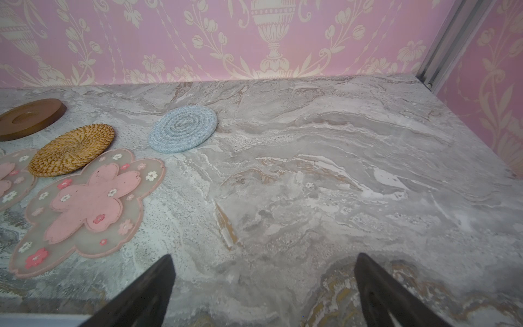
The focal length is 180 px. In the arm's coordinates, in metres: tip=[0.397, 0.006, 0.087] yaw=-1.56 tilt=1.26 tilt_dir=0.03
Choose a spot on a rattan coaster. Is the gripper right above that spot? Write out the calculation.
Rattan coaster: pixel (77, 147)
Spot straight below the gripper: (268, 298)
Gap right in the picture ~ -0.287 m
Gap up in the picture ~ 0.177 m
Picture right, in the arm's axes = (cos(yaw), sin(yaw)) = (cos(-1.56), sin(-1.56)) = (0.011, -1.000)
Picture up, in the arm's axes = (-sin(yaw), cos(yaw)) = (1.000, 0.011)
Move = gap right * picture right + gap up * picture up = -0.287 * (0.011, -1.000) + 0.177 * (1.000, 0.011) = (0.174, 0.289) m
Target = tip + move = (0.397, 0.006) + (0.174, 0.289) = (0.571, 0.295) m
Length of the move = sqrt(0.174**2 + 0.289**2) = 0.337 m
Lined up (within 0.02 m)? 0.337 >= 0.02, so no
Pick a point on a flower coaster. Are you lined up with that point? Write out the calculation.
Flower coaster: pixel (84, 214)
Spot straight below the gripper: (268, 298)
Gap right in the picture ~ -0.205 m
Gap up in the picture ~ 0.073 m
Picture right, in the arm's axes = (cos(yaw), sin(yaw)) = (cos(-1.56), sin(-1.56)) = (0.011, -1.000)
Picture up, in the arm's axes = (-sin(yaw), cos(yaw)) = (1.000, 0.011)
Move = gap right * picture right + gap up * picture up = -0.205 * (0.011, -1.000) + 0.073 * (1.000, 0.011) = (0.071, 0.206) m
Target = tip + move = (0.397, 0.006) + (0.071, 0.206) = (0.468, 0.212) m
Length of the move = sqrt(0.071**2 + 0.206**2) = 0.218 m
Lined up (within 0.02 m)? 0.218 >= 0.02, so no
